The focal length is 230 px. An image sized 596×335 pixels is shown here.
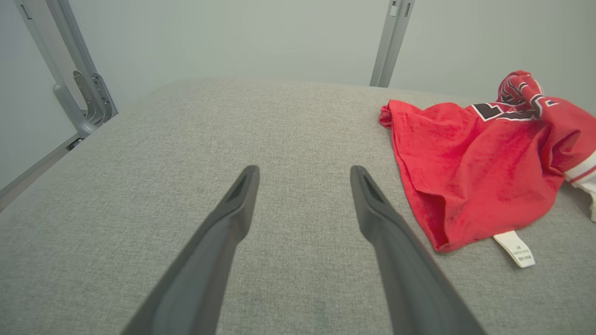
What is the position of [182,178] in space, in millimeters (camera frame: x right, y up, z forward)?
(-123, -23, 232)

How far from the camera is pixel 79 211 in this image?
0.20 meters

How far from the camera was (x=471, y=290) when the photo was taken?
0.17m

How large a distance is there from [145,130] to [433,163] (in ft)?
1.22

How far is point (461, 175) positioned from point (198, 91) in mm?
417

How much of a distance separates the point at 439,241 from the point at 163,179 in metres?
0.27

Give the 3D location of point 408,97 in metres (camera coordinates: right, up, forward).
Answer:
(0.205, 0.112, 0.424)

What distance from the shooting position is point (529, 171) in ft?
0.74

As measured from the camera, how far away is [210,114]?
13.18 inches

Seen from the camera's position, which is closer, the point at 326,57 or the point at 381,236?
the point at 381,236

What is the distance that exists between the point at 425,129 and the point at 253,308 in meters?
0.27

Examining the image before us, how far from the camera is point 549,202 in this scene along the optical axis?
0.699 feet

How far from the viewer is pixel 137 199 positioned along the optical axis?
0.694 feet

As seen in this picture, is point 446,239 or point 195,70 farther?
point 195,70

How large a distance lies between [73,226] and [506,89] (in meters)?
0.53

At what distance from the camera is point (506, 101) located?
0.991 ft

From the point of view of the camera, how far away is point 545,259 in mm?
185

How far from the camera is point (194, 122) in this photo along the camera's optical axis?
1.035 feet

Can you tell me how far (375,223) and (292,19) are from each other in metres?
0.74

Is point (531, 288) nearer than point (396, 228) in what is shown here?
No

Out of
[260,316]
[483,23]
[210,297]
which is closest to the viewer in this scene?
[210,297]

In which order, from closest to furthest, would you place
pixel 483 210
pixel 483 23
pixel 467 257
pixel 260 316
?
pixel 260 316
pixel 467 257
pixel 483 210
pixel 483 23

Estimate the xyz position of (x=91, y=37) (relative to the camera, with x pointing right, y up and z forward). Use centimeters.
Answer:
(-71.3, 40.7, 72.7)
